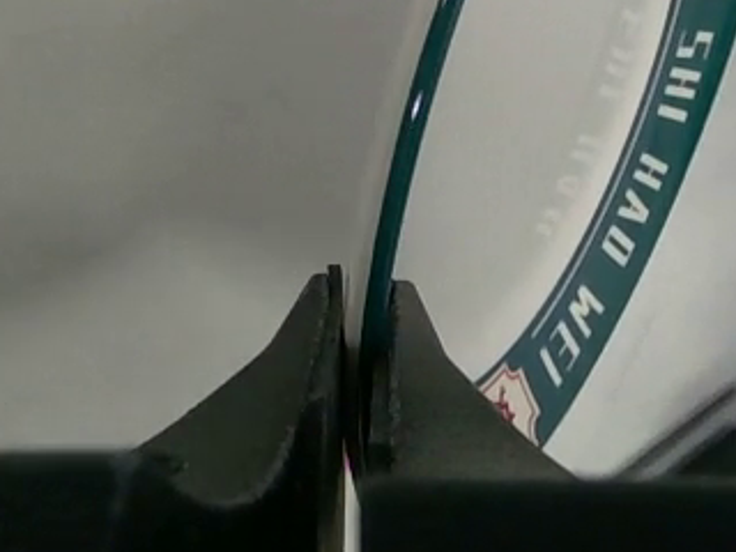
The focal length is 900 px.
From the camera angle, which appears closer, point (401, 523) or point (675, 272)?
point (401, 523)

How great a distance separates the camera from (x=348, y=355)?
0.12m

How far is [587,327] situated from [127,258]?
0.413ft

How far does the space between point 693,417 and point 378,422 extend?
1.329 ft

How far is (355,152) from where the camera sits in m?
0.25

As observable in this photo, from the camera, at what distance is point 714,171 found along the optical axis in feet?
1.34

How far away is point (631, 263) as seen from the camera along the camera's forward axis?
26.2 centimetres

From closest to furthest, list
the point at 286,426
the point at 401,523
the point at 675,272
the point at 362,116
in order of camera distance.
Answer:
the point at 401,523 → the point at 286,426 → the point at 362,116 → the point at 675,272

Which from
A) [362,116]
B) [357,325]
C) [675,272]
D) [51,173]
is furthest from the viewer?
[675,272]

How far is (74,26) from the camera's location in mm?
193

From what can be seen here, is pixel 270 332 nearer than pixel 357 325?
No

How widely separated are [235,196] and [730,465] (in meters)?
0.35

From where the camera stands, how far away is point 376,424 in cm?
9.0

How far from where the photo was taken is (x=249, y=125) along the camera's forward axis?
0.744 feet

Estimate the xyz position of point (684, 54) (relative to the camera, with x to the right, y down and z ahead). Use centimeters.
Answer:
(9.1, -6.4, 25.1)

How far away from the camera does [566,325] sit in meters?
0.25

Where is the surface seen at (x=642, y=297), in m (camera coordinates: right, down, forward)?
(0.120, 0.009, 0.390)

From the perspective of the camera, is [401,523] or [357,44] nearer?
[401,523]

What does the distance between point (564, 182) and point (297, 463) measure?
17.2cm

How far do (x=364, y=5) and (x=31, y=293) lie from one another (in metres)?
0.11

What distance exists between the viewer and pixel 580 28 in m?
0.21

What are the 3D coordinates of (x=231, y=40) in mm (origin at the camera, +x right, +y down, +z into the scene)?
(-33, -57, 216)

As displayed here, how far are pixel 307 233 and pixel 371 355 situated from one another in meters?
0.14
